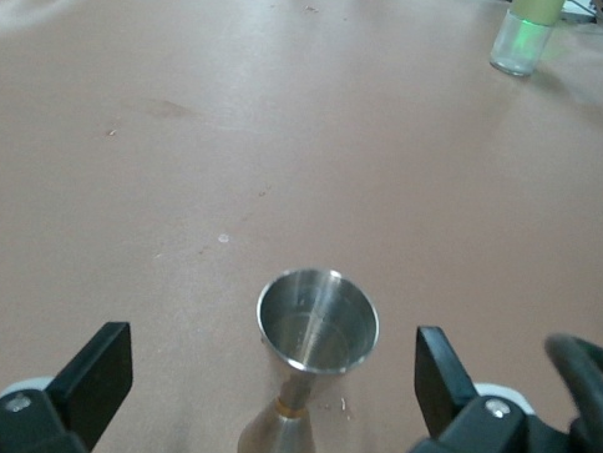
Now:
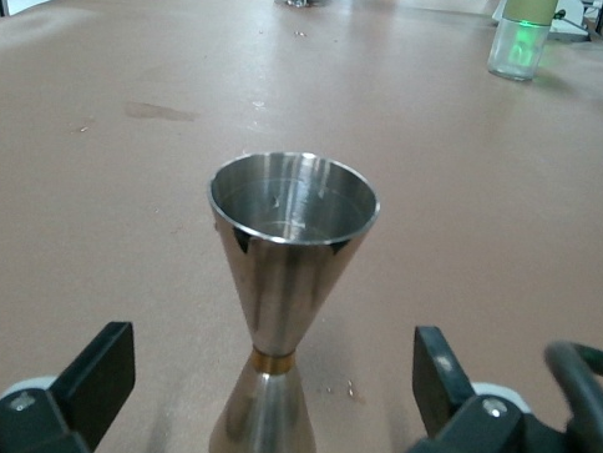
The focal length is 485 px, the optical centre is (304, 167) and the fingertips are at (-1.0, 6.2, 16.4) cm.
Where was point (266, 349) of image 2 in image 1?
[287, 403]
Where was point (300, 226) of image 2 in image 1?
[323, 322]
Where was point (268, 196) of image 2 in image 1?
[297, 296]
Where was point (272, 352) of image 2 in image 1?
[291, 405]
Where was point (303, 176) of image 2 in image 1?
[327, 287]
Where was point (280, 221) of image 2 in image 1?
[306, 313]
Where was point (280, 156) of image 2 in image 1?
[308, 270]
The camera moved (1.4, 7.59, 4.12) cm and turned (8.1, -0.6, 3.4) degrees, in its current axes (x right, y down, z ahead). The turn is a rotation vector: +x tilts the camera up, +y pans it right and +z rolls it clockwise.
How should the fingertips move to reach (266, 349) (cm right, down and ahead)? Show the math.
Match in image 1: (287, 403)
Lens distortion: small
Corrected for the turn = (287, 403) rotated by (-8.1, 0.6, -3.4) degrees = (308, 495)
Parallax in y = 495 - 349 = 146 px
Pixels from centre = 495 - 167 = 328 px
Depth = (focal length × move down - pixels from centre × move ahead) / parallax = (485 × 7.59 - 328 × 4.12) / 146 = (3681.15 - 1351.36) / 146 = 2329.79 / 146 = 16.0 cm
Right of the camera = (x - centre x) × depth / focal length = (266 - 304) × 16.0 / 485 = -1.3 cm
Down from the camera = (y - centre y) × depth / focal length = (349 - 167) × 16.0 / 485 = 6.0 cm
From the fingertips = (right, down, depth) - fingertips = (-1.3, 6.0, 16.0) - (-1.0, 6.2, 16.4) = (-0.3, -0.2, -0.4) cm
Between the fingers? yes
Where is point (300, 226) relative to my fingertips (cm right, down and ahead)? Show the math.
Match in image 1: (323, 322)
Lens distortion: small
Corrected for the turn = (323, 322) rotated by (-8.1, 0.6, -3.4) degrees = (341, 400)
Parallax in y = 400 - 226 = 174 px
Pixels from centre = 400 - 167 = 233 px
Depth = (focal length × move down - pixels from centre × move ahead) / parallax = (485 × 7.59 - 233 × 4.12) / 174 = (3681.15 - 959.96) / 174 = 2721.19 / 174 = 15.6 cm
Right of the camera = (x - centre x) × depth / focal length = (300 - 304) × 15.6 / 485 = -0.1 cm
Down from the camera = (y - centre y) × depth / focal length = (226 - 167) × 15.6 / 485 = 1.9 cm
From the fingertips = (right, down, depth) - fingertips = (-0.1, 1.9, 15.6) - (-1.0, 6.2, 16.4) = (0.9, -4.3, -0.8) cm
Between the fingers? no
